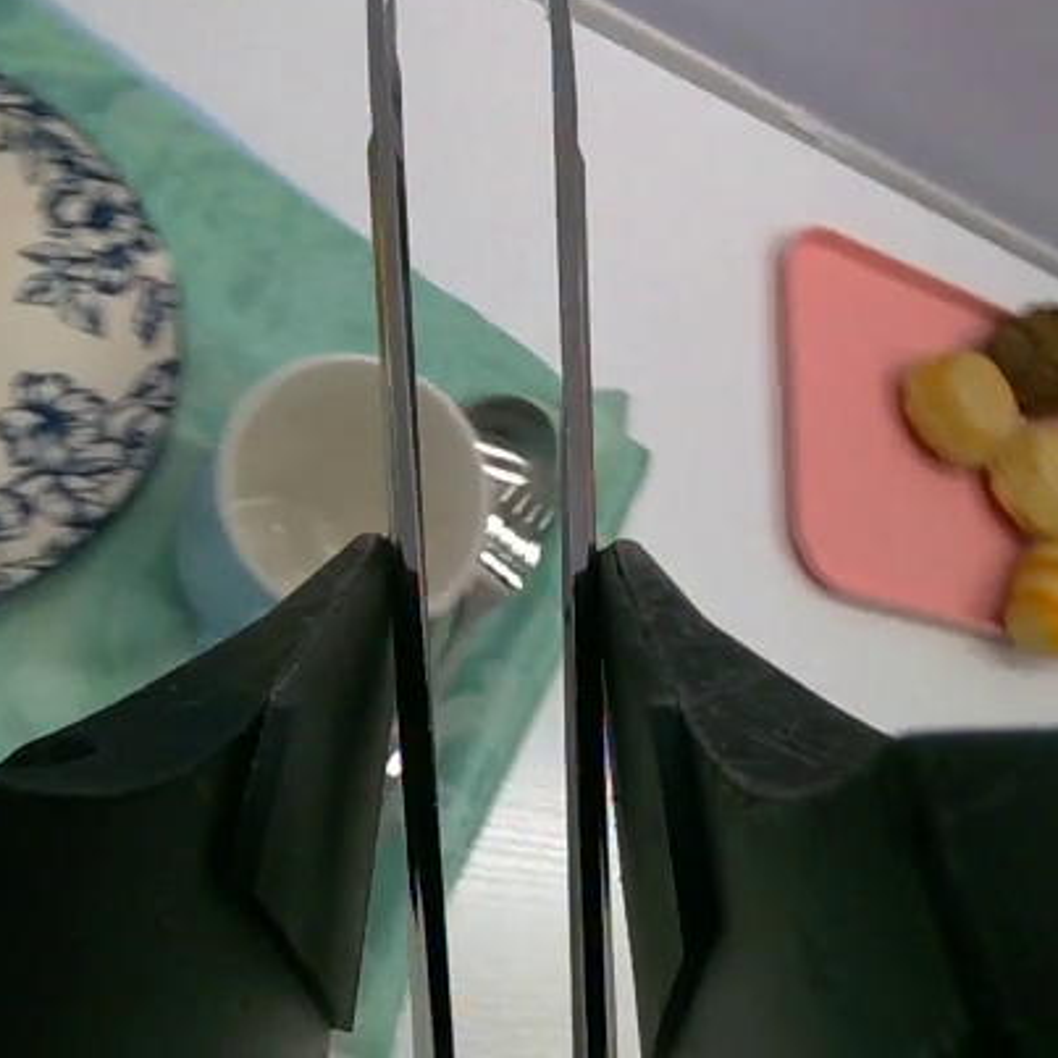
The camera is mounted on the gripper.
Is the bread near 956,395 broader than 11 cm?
nope
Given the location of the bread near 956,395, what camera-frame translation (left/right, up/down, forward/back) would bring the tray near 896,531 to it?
right 3.5 cm, up 7.3 cm, forward 0.7 cm
